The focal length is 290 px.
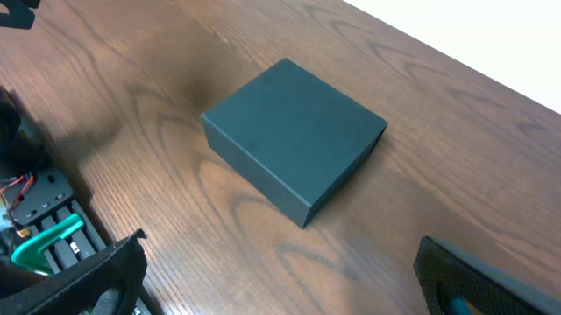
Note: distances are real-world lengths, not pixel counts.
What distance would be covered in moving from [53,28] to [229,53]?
40.1 cm

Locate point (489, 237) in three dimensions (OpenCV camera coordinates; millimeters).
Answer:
(304, 117, 404)

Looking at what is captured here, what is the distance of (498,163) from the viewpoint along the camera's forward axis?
1.563ft

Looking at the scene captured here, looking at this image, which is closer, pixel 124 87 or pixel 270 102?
pixel 270 102

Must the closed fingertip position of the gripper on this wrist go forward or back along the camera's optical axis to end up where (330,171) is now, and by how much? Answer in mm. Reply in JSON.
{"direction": "forward", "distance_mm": 261}

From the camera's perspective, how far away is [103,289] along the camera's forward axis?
0.250 ft

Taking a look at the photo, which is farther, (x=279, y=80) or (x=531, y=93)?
(x=531, y=93)

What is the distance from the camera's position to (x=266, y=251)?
0.382 meters

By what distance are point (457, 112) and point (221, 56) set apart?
0.479 meters

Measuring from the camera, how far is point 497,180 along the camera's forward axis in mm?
457

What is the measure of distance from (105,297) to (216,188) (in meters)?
0.348

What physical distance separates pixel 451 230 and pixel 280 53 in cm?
45.4

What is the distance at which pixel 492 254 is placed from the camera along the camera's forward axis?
1.282ft

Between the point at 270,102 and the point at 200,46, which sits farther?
the point at 200,46

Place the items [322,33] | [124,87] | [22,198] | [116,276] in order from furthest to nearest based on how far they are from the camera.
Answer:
1. [322,33]
2. [124,87]
3. [22,198]
4. [116,276]

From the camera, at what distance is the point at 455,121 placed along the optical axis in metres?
0.523

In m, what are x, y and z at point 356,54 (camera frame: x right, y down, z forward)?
(0.170, -0.221, 0.615)

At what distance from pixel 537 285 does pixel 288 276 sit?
0.327m

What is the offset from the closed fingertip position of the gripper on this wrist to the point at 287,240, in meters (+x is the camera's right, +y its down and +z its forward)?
(0.014, 0.081, 0.296)

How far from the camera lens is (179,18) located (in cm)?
66.1

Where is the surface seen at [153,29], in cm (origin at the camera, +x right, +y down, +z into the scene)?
(-27.9, -28.6, 63.5)

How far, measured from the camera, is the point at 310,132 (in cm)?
38.9

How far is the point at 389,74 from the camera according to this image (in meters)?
0.584

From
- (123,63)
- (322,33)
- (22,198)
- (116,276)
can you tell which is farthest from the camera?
(322,33)

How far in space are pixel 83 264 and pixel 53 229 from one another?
367mm

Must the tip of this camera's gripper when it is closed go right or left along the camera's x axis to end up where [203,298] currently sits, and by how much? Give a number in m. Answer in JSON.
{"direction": "left", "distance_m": 0.091}

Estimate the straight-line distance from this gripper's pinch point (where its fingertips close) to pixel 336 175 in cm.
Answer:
26.9
